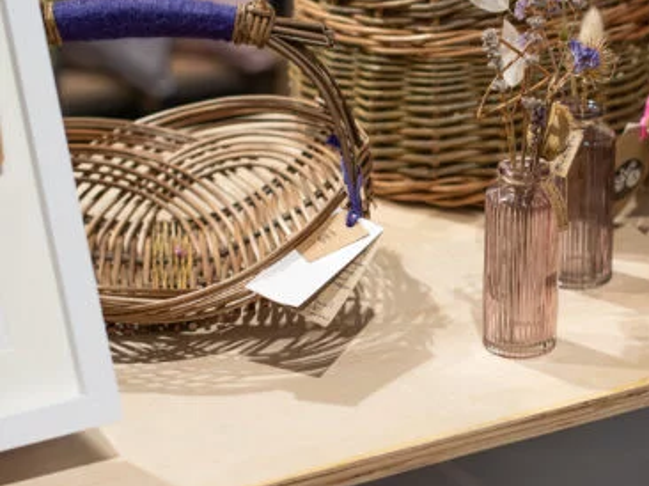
1. How far off is the dried flower arrangement @ [534, 13] from whoever took this picture?
Depth: 179 cm.
2. How far off is the clear ribbed glass vase @ [520, 263] from whoever took this picture?
Depth: 184 cm.
3. How far off is point [153, 391] from whoever took this picture?
Depth: 182 cm.
4. How far off is point [227, 220] from whoever took this picture?
Depth: 197 cm.
